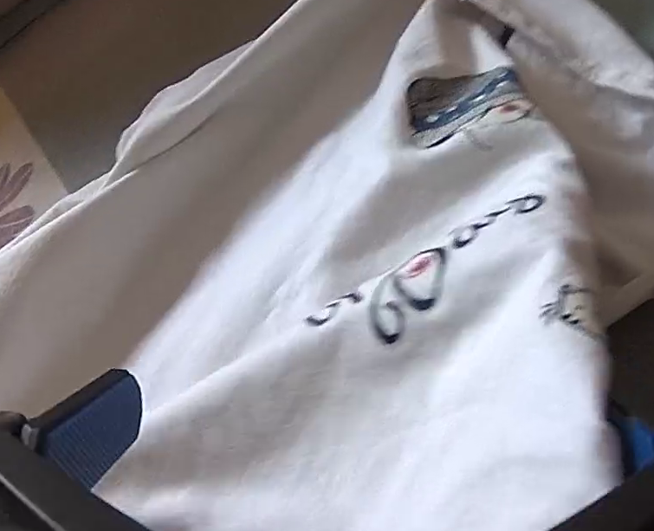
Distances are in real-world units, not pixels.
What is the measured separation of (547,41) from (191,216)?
7.53 inches

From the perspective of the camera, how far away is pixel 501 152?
218 mm

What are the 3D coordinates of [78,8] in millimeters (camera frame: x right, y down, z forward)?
(-223, -225, 511)

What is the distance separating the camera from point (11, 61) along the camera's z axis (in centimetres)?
49.7

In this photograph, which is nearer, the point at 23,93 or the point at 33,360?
the point at 33,360

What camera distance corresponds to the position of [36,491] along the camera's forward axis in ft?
0.253

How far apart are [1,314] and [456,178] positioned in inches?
8.68

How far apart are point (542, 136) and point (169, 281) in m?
0.176

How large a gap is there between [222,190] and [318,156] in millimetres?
50

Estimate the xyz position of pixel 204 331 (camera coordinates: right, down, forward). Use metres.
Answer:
(-0.051, 0.028, 0.267)

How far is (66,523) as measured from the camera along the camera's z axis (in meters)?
0.071

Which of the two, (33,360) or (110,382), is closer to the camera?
(110,382)

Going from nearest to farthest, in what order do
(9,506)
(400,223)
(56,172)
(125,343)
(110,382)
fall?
(9,506) < (110,382) < (400,223) < (125,343) < (56,172)

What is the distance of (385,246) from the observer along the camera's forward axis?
22.7cm

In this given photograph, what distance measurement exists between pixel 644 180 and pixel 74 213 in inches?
10.27

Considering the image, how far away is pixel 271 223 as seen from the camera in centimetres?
28.5

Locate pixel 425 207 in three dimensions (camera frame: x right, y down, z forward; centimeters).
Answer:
(3.5, -2.0, 22.7)

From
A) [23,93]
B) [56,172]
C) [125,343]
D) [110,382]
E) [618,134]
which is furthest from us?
[23,93]

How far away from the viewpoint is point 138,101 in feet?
1.315

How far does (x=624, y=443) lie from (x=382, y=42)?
258 millimetres

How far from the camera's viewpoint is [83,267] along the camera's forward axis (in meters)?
0.293

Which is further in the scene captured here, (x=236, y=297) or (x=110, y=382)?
(x=236, y=297)

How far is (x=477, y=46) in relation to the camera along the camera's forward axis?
286 mm
